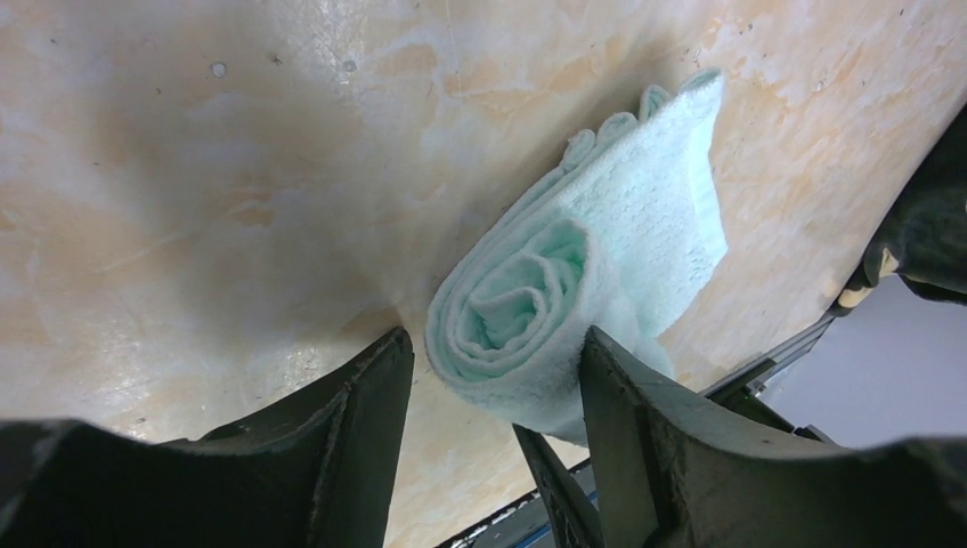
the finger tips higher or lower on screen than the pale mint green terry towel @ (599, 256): lower
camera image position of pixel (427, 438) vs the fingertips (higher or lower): lower
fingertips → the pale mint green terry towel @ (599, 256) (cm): 4
